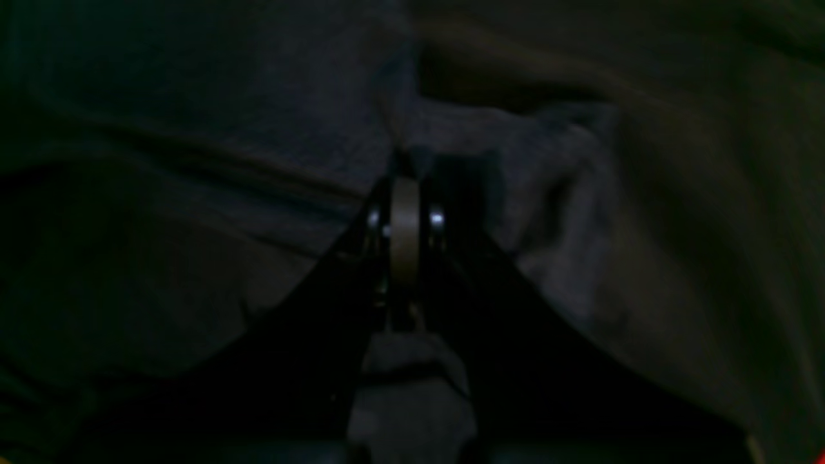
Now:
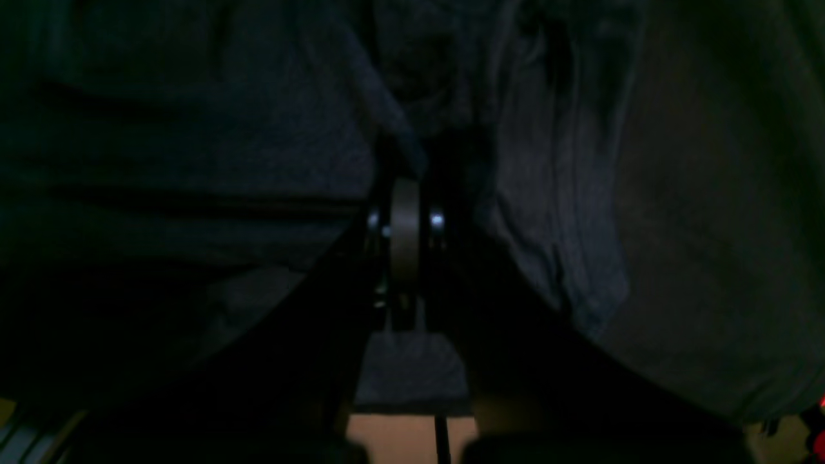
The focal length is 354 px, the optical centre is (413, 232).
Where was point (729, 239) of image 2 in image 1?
[705, 387]
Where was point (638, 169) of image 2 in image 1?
[619, 331]
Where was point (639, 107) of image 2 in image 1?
[618, 284]
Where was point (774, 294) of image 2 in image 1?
[751, 432]
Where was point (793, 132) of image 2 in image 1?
[757, 304]
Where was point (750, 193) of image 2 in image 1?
[722, 350]
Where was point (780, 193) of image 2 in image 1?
[749, 351]
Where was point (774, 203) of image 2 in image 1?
[744, 358]
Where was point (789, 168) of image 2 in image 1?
[756, 331]
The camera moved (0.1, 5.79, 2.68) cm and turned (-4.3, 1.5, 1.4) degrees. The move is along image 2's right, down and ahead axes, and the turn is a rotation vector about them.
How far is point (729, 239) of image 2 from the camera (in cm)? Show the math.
Same point in image 1: (705, 387)
Lens distortion: small
Corrected for the turn = (705, 387) rotated by (4.3, -1.5, -1.4) degrees = (685, 347)
Parallax in y = 347 - 239 = 108 px
Pixels from centre = 347 - 232 = 115 px
Depth = (focal length * move down - pixels from centre * move ahead) / parallax = (354 * 5.79 - 115 * 2.68) / 108 = (2049.66 - 308.2) / 108 = 1741.46 / 108 = 16.1 cm
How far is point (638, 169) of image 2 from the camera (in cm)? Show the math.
Same point in image 1: (619, 331)
Lens distortion: small
Corrected for the turn = (619, 331) rotated by (4.3, -1.5, -1.4) degrees = (605, 297)
Parallax in y = 297 - 169 = 128 px
Pixels from centre = 297 - 232 = 65 px
Depth = (focal length * move down - pixels from centre * move ahead) / parallax = (354 * 5.79 - 65 * 2.68) / 128 = (2049.66 - 174.2) / 128 = 1875.46 / 128 = 14.7 cm
